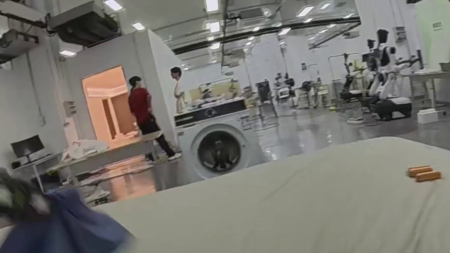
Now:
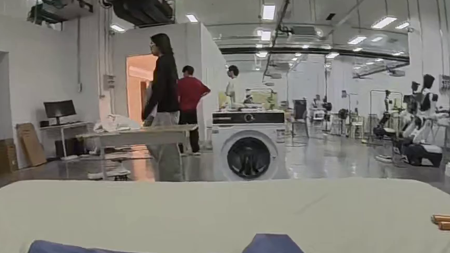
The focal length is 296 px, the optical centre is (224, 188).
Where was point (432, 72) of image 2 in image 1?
[385, 26]
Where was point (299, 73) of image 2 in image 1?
[256, 56]
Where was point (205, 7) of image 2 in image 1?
[149, 12]
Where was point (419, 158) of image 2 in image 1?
[389, 112]
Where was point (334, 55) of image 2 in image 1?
[286, 31]
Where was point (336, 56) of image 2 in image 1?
[288, 31]
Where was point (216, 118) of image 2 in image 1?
[178, 120]
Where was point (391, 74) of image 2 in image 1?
[346, 37]
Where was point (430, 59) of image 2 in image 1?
[380, 14]
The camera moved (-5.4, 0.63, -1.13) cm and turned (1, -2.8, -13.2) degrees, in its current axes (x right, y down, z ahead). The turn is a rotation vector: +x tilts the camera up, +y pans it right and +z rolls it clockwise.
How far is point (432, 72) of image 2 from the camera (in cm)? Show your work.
Match in image 1: (385, 26)
Lens distortion: too large to triangulate
Depth ~ 560.8 cm
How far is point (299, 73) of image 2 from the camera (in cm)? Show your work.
Match in image 1: (256, 56)
Lens distortion: too large to triangulate
Depth ~ 777.7 cm
